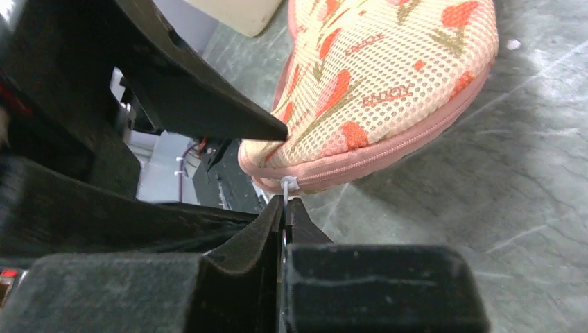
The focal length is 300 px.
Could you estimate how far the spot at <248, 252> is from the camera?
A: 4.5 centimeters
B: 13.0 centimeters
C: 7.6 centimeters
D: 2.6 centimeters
C
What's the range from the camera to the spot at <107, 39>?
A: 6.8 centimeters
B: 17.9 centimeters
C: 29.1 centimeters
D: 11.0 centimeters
D
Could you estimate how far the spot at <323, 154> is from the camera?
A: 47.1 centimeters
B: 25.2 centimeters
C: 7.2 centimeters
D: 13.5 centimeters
D
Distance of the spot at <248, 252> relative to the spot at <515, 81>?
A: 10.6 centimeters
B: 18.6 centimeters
B
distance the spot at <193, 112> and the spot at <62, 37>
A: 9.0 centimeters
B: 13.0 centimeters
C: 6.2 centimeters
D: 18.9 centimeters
C
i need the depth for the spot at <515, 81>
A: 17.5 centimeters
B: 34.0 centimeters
A
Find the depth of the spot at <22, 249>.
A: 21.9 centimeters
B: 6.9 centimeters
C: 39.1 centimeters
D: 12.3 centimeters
B
